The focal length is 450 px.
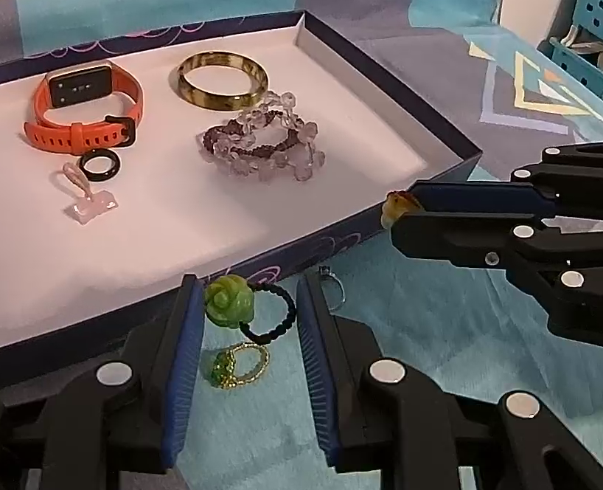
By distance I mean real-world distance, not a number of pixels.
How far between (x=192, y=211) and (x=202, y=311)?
0.108m

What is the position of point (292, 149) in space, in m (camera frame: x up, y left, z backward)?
(0.054, 0.005, -0.252)

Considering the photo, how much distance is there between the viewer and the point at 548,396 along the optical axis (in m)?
0.193

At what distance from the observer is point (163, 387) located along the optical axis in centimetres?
8.0

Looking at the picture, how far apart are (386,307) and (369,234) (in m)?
0.039

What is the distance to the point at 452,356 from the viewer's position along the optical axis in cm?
19.9

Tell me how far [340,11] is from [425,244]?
35.5cm

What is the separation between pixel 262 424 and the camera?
0.164 meters

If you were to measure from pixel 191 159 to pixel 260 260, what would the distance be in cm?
9.2

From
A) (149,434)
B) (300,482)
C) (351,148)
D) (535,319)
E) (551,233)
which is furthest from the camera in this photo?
(351,148)

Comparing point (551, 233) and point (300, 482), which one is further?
point (300, 482)

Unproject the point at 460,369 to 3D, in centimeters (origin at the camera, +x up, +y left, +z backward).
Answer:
(-5.9, -7.4, -19.6)

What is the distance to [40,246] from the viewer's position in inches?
7.17

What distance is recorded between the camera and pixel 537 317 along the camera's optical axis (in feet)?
0.730

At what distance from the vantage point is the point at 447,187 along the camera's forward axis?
0.560 ft

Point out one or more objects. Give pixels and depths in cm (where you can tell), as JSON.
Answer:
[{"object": "green rose ring", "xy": [226, 302]}, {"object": "orange watch", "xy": [85, 111], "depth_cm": 24.2}]

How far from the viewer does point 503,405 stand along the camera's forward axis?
7.6 centimetres

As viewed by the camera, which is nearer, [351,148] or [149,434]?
[149,434]
